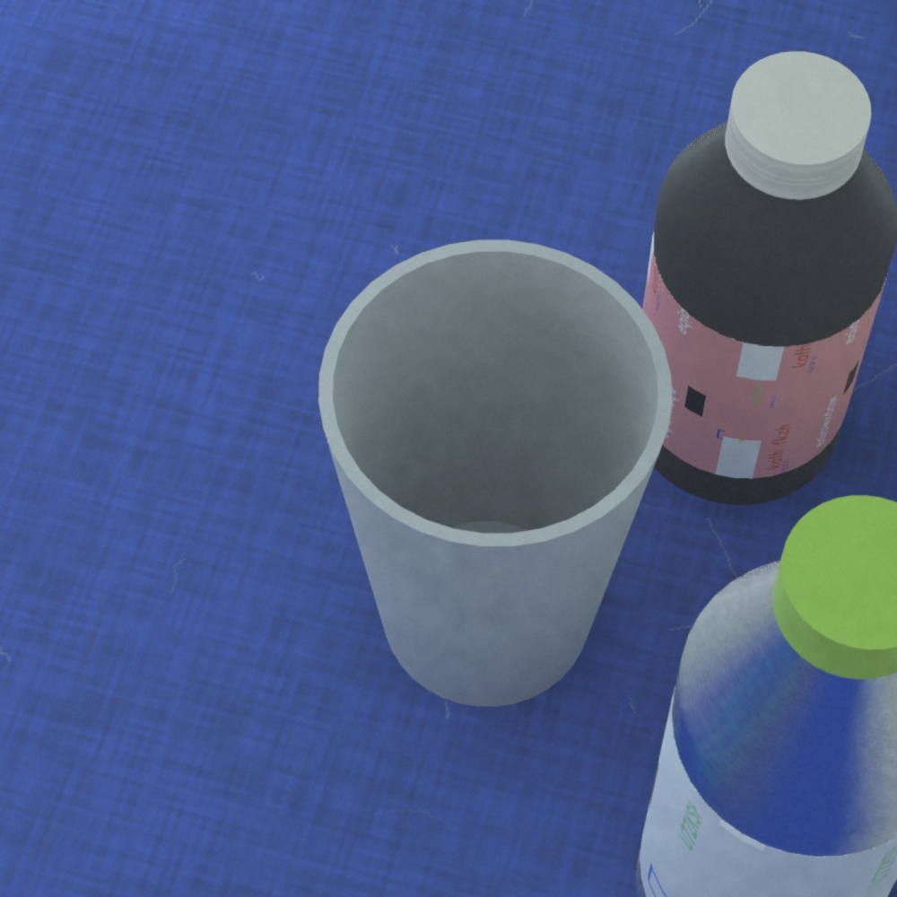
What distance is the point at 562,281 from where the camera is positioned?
532 millimetres

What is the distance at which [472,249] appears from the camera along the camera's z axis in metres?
0.529

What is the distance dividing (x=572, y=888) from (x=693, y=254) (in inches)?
6.04

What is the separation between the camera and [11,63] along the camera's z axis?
69.3 centimetres

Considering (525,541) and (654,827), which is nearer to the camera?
(525,541)

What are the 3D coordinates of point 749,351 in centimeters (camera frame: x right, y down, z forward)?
(6.9, -2.2, 55.9)

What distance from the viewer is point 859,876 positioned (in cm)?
49.0

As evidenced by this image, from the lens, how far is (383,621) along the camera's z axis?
58.8 centimetres

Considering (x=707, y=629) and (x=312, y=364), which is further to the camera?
(x=312, y=364)

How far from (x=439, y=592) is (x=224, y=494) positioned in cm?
11.6

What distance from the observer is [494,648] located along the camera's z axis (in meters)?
0.556

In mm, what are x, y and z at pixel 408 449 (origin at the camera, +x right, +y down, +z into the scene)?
(-10, 0, 579)

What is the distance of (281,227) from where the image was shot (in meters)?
0.666

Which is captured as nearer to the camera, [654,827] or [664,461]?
[654,827]

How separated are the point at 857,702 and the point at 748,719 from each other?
23 millimetres

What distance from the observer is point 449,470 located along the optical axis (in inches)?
23.49

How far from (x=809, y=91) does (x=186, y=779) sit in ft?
0.728
